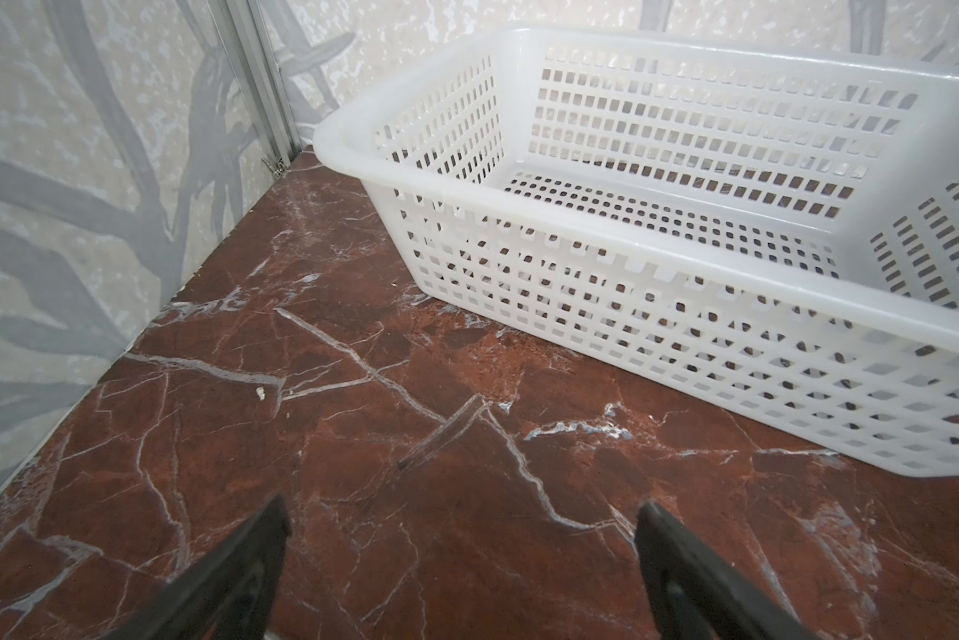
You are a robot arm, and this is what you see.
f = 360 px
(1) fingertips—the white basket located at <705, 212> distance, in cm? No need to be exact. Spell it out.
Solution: Thirty-three centimetres
